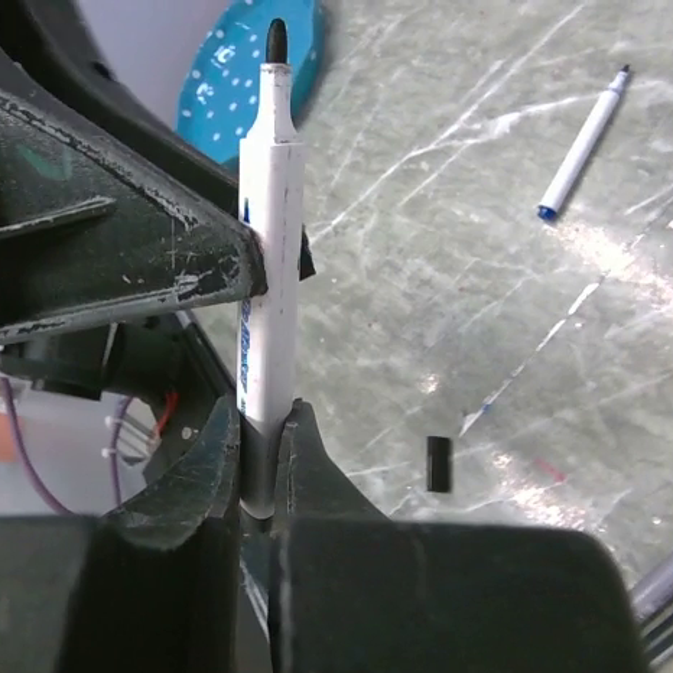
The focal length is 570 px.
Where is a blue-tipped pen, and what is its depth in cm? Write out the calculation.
Pixel: (579, 145)
Edges: (543, 218), (627, 65)
Size in the image = sqrt((627 - 543)^2 + (218 - 65)^2) = 175 px
Real size: about 8.9 cm
Distance from the camera = focal length * real size / size in the image = 570 * 8.9 / 175 = 29.0 cm
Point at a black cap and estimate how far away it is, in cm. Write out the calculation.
Pixel: (438, 464)
Edges: (439, 436), (439, 493)
Size in the image = 493 - 436 = 57 px
Real size: about 3.1 cm
Distance from the camera = focal length * real size / size in the image = 570 * 3.1 / 57 = 31.0 cm
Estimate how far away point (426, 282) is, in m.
0.355
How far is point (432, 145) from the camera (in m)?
0.377
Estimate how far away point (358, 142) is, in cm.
42.8
